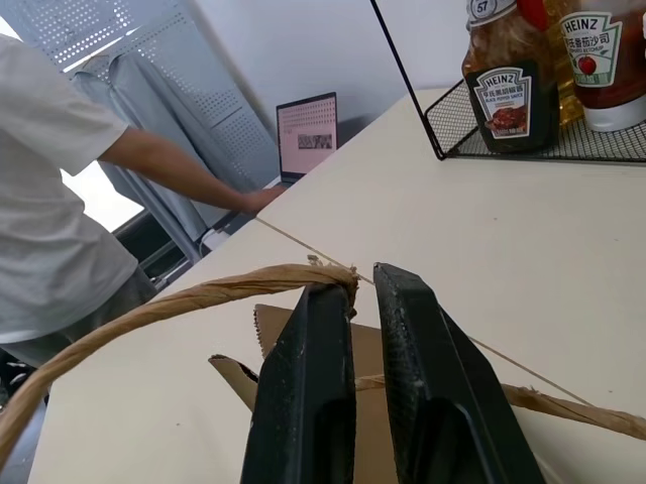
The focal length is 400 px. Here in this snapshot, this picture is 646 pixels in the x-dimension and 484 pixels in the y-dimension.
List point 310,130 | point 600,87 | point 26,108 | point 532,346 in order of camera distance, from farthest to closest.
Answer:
1. point 310,130
2. point 26,108
3. point 600,87
4. point 532,346

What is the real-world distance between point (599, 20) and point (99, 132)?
0.71 metres

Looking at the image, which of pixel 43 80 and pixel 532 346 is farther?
pixel 43 80

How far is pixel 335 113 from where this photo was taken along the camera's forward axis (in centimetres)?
91.2

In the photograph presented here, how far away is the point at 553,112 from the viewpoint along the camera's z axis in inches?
14.49

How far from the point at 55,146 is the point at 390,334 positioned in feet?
2.51

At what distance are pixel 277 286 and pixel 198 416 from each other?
1.001 ft

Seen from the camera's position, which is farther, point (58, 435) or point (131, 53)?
point (131, 53)

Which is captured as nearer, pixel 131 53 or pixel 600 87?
pixel 600 87

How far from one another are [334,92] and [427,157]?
48.0 centimetres

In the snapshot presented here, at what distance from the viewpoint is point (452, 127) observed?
497mm

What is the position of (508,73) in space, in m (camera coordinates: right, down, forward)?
(0.172, -0.154, 0.357)

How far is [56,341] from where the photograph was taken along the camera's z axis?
83.3 cm

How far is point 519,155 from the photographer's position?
1.320 ft

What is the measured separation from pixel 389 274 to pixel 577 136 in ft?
1.28

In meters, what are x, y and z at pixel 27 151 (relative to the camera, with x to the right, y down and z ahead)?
(-0.506, -0.159, 0.685)

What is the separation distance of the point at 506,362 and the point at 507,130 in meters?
0.25

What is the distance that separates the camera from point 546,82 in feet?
1.15

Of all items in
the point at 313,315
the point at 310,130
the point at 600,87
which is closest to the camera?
the point at 313,315

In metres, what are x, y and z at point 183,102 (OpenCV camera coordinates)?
(-0.456, -0.475, 1.338)

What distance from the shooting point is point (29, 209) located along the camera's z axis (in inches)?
28.46

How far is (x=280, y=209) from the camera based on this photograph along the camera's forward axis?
64.9 cm

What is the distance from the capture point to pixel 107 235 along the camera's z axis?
84.5 cm
